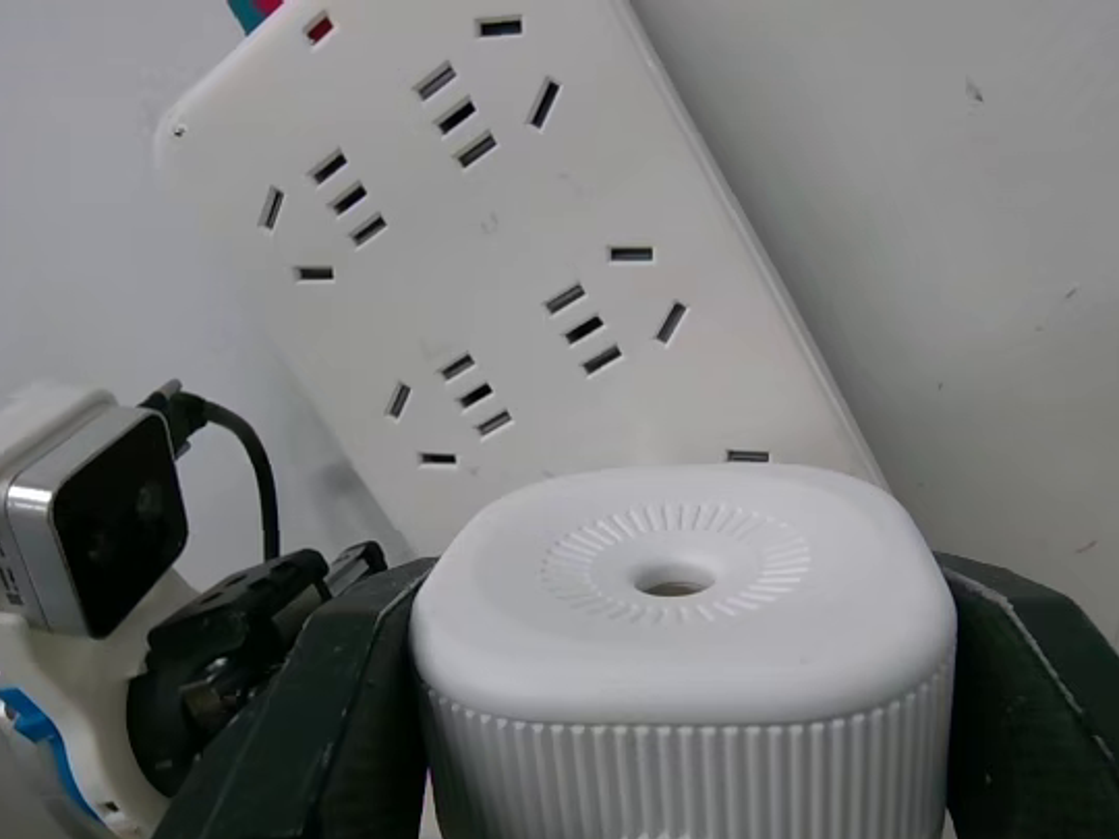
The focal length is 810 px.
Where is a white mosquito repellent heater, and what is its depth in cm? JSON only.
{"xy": [686, 663], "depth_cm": 6.8}
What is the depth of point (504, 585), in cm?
8.5
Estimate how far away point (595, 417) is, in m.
0.152
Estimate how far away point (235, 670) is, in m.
0.178
